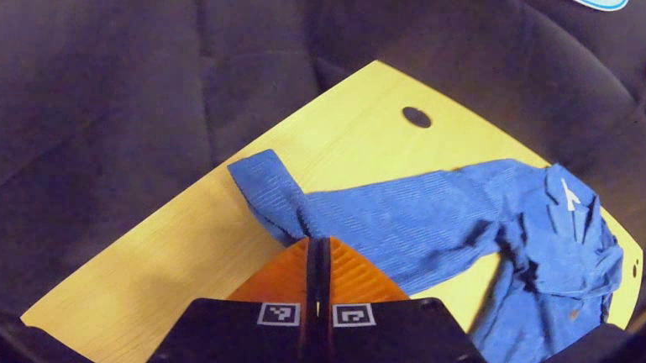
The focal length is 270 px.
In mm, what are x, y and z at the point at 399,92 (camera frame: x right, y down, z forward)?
(128, -165, 408)

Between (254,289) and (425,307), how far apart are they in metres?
0.07

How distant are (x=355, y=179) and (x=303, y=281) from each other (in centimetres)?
20.0

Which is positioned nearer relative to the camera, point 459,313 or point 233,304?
point 233,304

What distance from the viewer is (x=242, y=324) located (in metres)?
0.07

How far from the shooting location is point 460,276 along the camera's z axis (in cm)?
24.0

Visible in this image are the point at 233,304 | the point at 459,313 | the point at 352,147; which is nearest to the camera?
the point at 233,304

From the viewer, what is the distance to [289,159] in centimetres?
29.5

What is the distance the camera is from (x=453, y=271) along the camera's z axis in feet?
0.74

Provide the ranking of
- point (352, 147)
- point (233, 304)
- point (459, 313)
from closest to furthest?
point (233, 304) < point (459, 313) < point (352, 147)

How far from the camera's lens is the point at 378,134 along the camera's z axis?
1.131 feet

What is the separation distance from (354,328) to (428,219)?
0.23m

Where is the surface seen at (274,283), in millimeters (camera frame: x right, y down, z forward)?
(-20, 49, 103)

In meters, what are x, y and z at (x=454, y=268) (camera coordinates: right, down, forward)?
(0.126, 0.099, 0.227)

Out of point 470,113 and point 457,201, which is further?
point 470,113

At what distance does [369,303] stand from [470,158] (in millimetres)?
351

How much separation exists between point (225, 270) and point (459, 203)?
0.842 feet

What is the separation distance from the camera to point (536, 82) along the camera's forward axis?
0.29 m

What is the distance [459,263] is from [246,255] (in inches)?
7.92

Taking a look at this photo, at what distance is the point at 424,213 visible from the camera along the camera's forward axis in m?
0.27

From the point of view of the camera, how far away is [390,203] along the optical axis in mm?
277

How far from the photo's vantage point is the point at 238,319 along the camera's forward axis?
7.1 cm

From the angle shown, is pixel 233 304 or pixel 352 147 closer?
pixel 233 304
